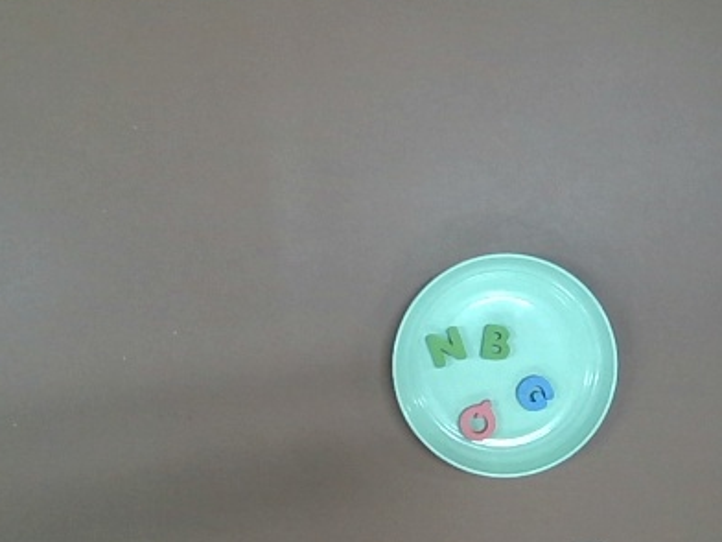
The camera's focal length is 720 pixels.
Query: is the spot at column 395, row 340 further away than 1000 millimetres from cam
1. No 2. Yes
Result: 1
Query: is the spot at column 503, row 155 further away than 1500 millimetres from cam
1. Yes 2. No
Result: 2
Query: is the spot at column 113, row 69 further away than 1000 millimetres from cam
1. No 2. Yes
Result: 1
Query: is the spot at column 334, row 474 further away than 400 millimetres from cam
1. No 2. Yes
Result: 2
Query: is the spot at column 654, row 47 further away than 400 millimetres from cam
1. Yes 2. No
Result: 1
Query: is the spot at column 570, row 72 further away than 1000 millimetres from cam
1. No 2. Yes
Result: 1
